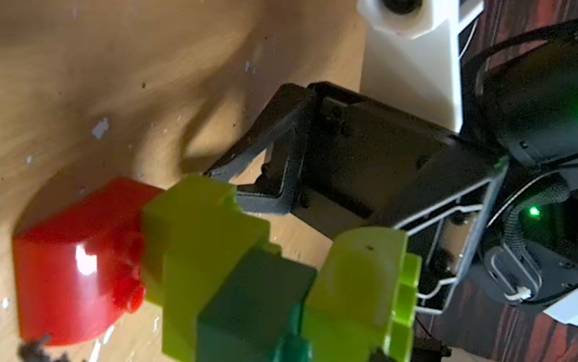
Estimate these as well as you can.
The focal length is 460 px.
Depth to the surface at x=307, y=162, please.
Answer:
~0.252 meters
Checking: how far is the surface at x=491, y=332 from my camera right now?
Answer:
~0.830 meters
The surface at x=341, y=95 — depth?
Answer:
~0.238 meters
The surface at x=404, y=69 vs the surface at x=332, y=333: is the first one nearer the camera? Reply YES or NO.
Answer:
NO
Estimate, in the real 3D scene, the distance from the surface at x=107, y=77 to the surface at x=112, y=213.
Answer:
~0.041 meters
Does the surface at x=112, y=213 lie beyond 0.24 meters of the camera? Reply YES or NO.
Answer:
NO
